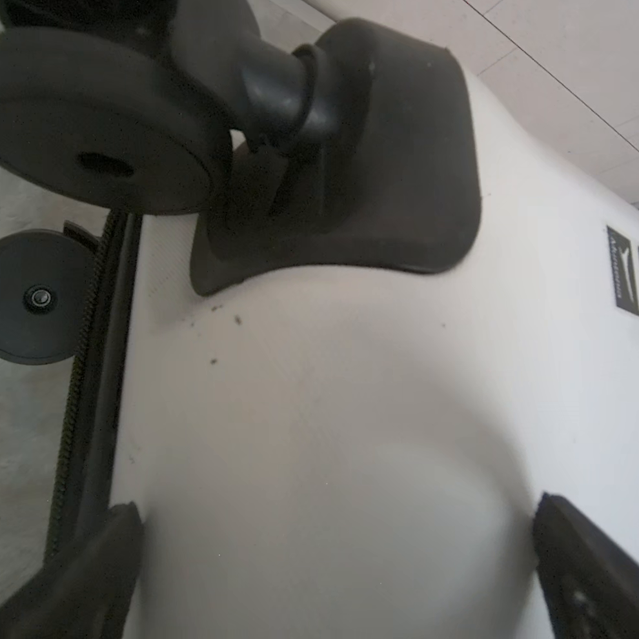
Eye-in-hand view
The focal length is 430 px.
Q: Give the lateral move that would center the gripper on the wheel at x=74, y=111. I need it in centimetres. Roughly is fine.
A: 4cm to the left
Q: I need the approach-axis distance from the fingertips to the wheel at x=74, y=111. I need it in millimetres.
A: 13mm
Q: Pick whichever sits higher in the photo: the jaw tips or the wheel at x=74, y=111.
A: the wheel at x=74, y=111
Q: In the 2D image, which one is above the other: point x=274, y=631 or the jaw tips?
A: the jaw tips
